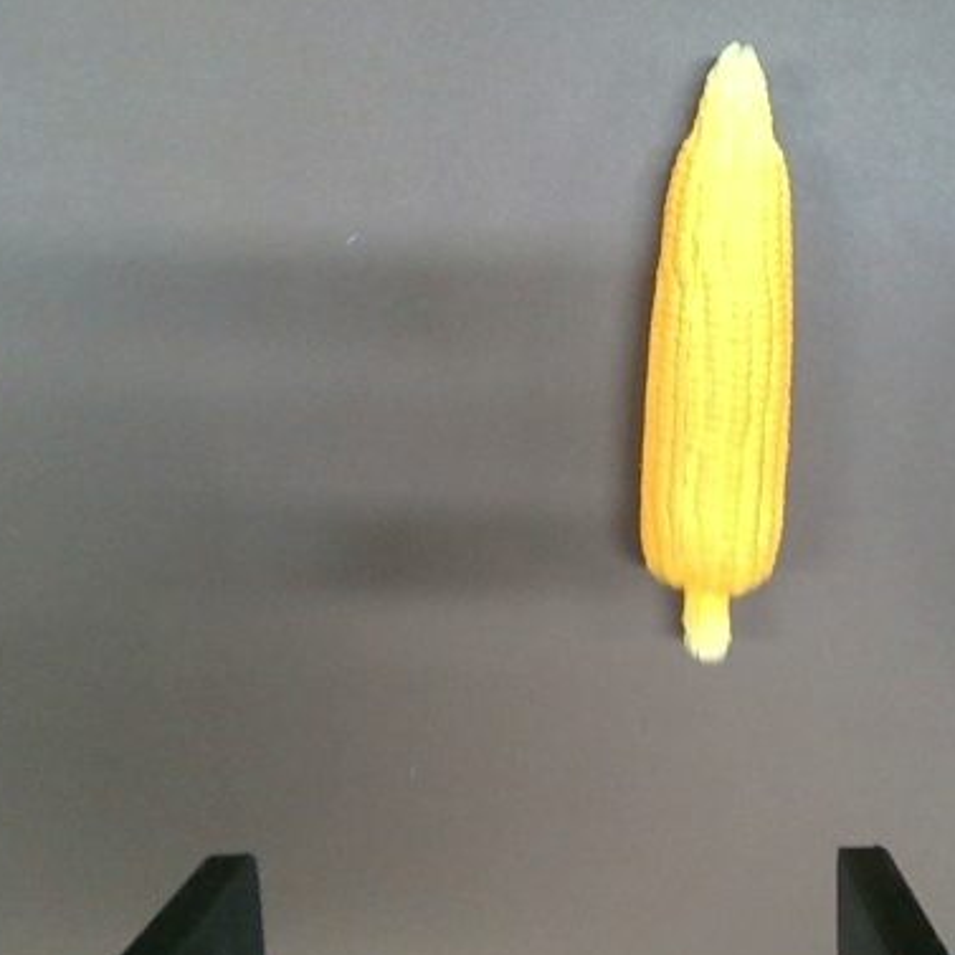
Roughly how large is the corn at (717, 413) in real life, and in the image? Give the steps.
Actual size: about 20.6 cm
Edges: (703, 659), (739, 47)
Size in the image = sqrt((739 - 703)^2 + (659 - 47)^2) = 613 px
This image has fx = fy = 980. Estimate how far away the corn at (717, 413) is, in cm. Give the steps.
Depth = focal length * actual size / size in the image = 980 * 20.6 / 613 = 32.9 cm
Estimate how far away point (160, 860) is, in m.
0.412
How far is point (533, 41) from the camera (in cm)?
32.0
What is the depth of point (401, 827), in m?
0.406
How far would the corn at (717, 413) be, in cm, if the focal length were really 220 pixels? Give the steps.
Depth = focal length * actual size / size in the image = 220 * 20.6 / 613 = 7.4 cm
